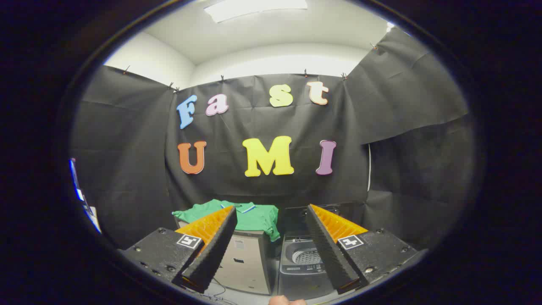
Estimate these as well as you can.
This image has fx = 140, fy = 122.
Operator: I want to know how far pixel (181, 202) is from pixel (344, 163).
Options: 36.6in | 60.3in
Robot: 60.3in
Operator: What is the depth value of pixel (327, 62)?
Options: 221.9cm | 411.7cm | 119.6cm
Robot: 119.6cm
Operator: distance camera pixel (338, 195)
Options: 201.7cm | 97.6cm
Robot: 97.6cm
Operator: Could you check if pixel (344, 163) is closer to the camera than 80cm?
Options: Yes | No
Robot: No
